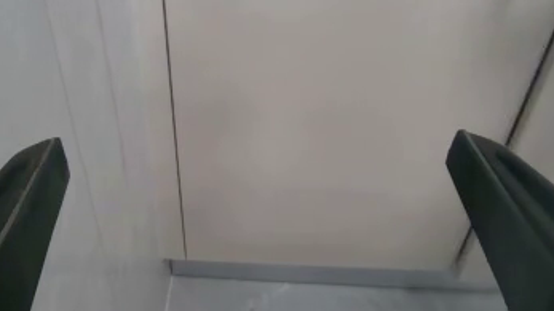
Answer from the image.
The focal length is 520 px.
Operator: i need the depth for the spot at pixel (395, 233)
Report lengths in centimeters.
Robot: 82.2 centimeters
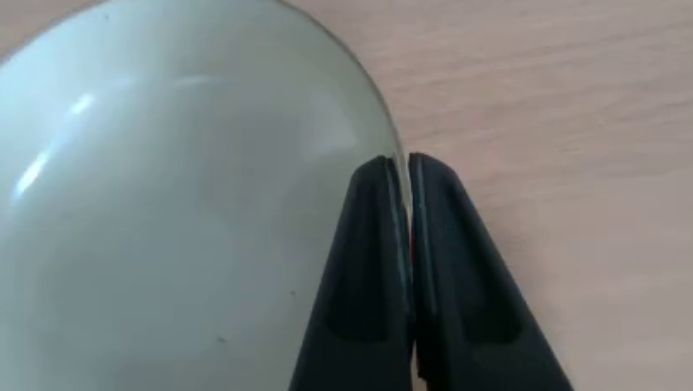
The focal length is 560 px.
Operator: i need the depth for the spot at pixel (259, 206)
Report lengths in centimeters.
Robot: 17.4 centimeters
